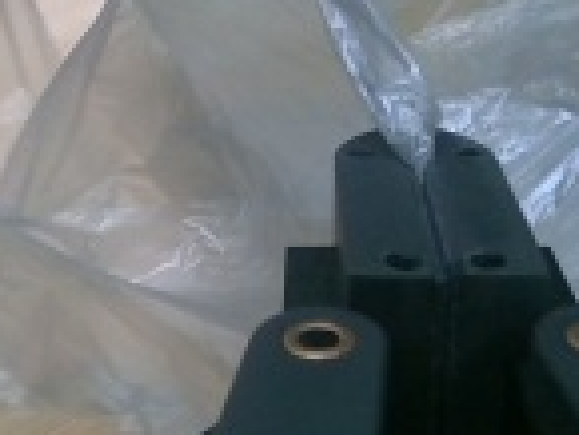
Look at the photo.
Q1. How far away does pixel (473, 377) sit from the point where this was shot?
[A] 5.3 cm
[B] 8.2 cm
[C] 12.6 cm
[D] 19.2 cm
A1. [B] 8.2 cm

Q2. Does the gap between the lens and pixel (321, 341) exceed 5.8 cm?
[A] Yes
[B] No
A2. [A] Yes

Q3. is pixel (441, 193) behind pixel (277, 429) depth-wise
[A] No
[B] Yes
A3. [B] Yes

